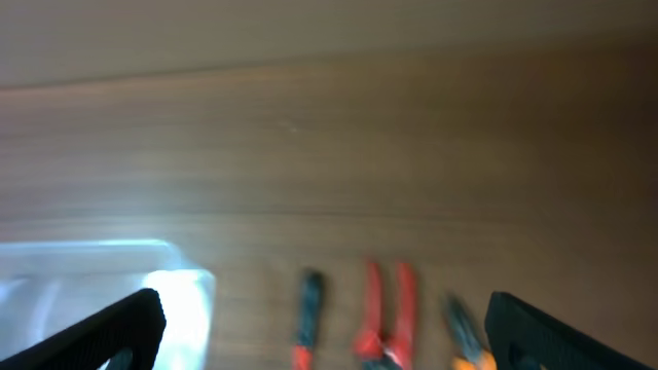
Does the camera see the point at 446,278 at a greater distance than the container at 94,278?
no
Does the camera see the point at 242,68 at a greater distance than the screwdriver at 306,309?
yes
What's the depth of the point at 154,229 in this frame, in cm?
Maybe 41.1 centimeters.
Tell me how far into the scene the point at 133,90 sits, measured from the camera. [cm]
Approximately 51.2 centimeters.
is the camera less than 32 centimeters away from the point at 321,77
no
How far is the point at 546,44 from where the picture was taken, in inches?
Its depth is about 17.2 inches.
